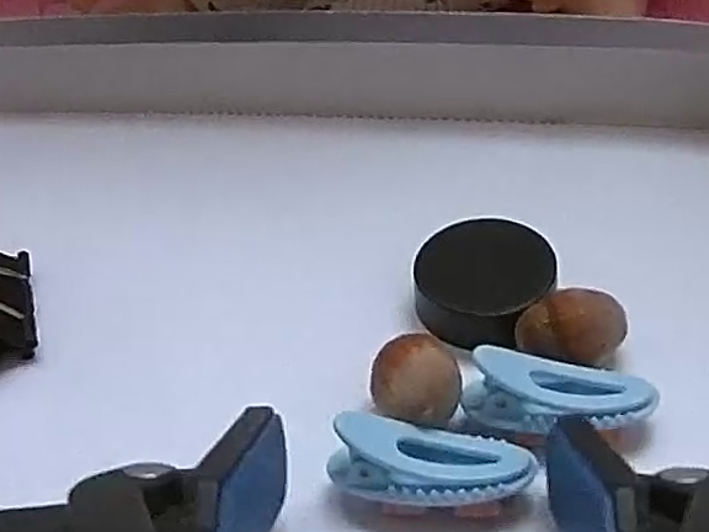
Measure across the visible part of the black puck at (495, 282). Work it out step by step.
True size ≈ 3.2 cm
Edges: (413, 288), (557, 279)
Apparent size = √((557 − 413)² + (288 − 279)²) = 144 px
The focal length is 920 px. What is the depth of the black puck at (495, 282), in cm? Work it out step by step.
Distance = focal length × true size / apparent size = 920 × 3.2 / 144 = 20.4 cm
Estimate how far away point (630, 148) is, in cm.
25.7
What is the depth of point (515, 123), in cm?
26.8
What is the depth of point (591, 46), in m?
0.253
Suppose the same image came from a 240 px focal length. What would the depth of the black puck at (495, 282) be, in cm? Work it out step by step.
Distance = focal length × true size / apparent size = 240 × 3.2 / 144 = 5.3 cm
